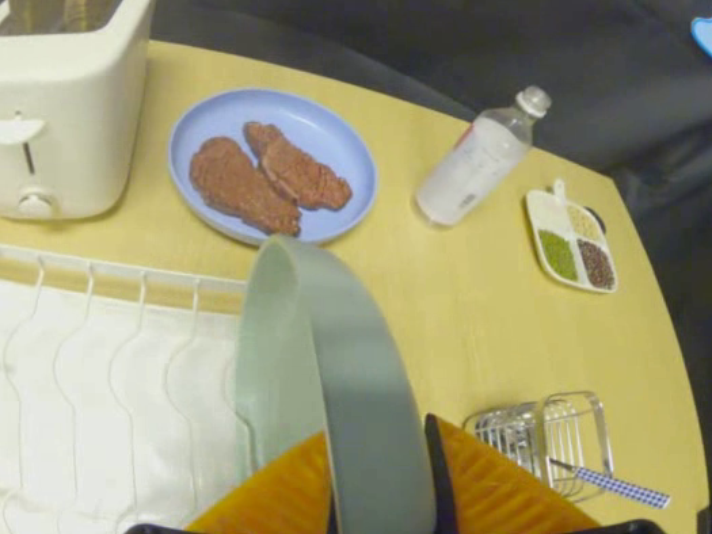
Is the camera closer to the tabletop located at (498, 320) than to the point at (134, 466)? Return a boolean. false
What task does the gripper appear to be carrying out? Moving a pale green dish at the rack
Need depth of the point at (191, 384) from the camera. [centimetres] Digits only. 29
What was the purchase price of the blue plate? The price of the blue plate cannot be determined from the photo.
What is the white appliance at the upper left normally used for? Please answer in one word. Toasting
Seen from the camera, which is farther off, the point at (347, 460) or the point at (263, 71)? point at (263, 71)
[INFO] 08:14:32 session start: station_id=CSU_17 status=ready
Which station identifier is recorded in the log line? CSU_17
